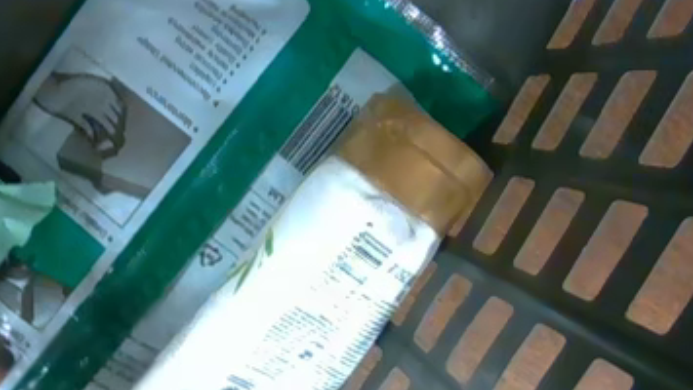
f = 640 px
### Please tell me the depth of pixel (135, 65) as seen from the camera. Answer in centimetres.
That's 21.1 cm.

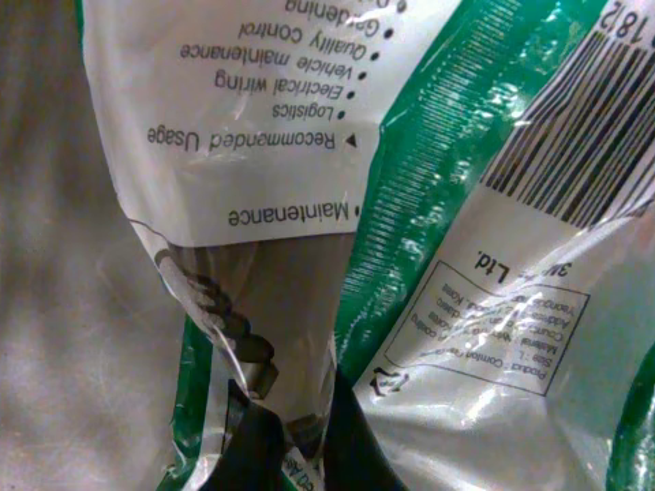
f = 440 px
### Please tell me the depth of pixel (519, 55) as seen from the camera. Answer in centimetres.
That's 10.0 cm.

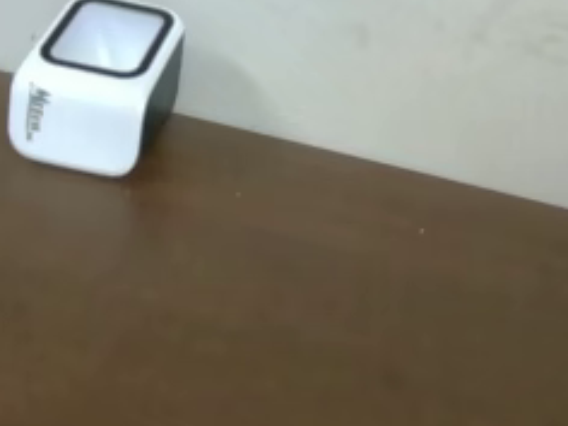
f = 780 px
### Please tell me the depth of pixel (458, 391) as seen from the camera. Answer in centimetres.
That's 39.3 cm.

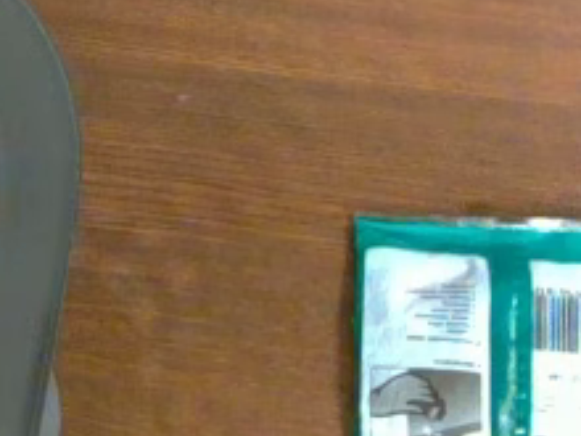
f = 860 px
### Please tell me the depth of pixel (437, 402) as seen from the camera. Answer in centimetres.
That's 42.7 cm.

